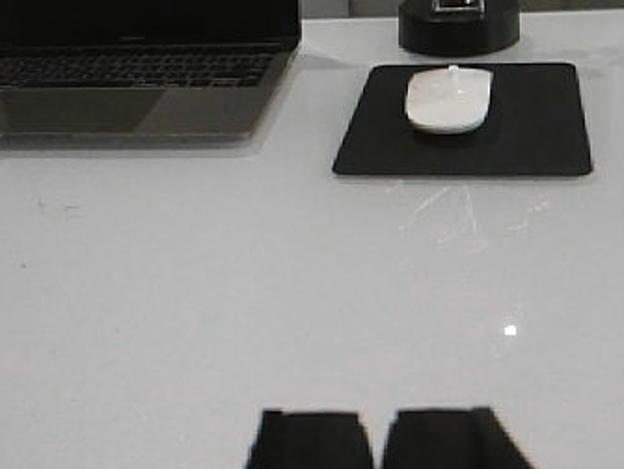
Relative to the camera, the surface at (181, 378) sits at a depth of 0.412 m.
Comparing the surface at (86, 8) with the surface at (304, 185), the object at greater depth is the surface at (86, 8).
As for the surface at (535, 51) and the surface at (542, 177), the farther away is the surface at (535, 51).
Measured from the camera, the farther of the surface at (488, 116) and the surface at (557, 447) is the surface at (488, 116).
